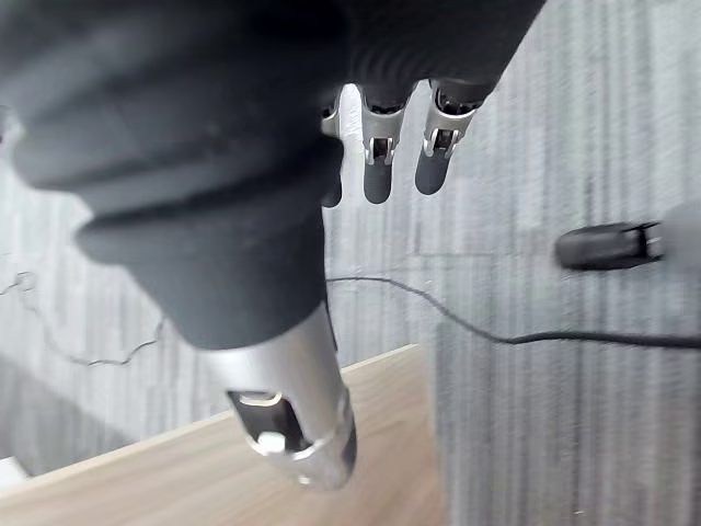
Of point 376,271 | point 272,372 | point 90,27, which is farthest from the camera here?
point 376,271

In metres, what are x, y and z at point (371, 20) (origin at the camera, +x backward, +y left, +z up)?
(-0.062, -0.006, 0.047)

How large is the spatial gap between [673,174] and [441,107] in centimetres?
56.8

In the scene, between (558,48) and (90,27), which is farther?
(558,48)

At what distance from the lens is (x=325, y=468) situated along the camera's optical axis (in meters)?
0.08

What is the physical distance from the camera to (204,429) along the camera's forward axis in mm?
273

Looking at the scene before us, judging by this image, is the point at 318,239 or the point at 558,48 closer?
the point at 318,239

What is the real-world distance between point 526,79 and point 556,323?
429mm

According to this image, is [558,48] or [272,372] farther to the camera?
[558,48]

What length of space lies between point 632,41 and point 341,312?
69.6cm

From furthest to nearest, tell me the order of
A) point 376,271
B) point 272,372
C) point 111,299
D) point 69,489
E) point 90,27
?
1. point 111,299
2. point 376,271
3. point 69,489
4. point 272,372
5. point 90,27

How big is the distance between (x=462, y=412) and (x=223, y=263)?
0.67 metres

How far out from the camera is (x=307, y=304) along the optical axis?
0.211 feet

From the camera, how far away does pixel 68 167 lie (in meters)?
0.05

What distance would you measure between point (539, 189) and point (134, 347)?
1371 mm

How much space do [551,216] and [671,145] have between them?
178 millimetres

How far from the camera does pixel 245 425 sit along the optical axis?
0.241 feet

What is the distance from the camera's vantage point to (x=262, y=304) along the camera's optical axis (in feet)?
0.19

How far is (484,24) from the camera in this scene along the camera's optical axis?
0.07 meters

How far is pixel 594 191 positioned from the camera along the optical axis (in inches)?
20.71

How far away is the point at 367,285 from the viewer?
0.74 m

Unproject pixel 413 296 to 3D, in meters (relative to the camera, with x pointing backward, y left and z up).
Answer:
(-0.679, -0.150, -0.043)

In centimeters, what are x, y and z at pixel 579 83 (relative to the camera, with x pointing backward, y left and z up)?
(-54.2, -39.5, 31.5)
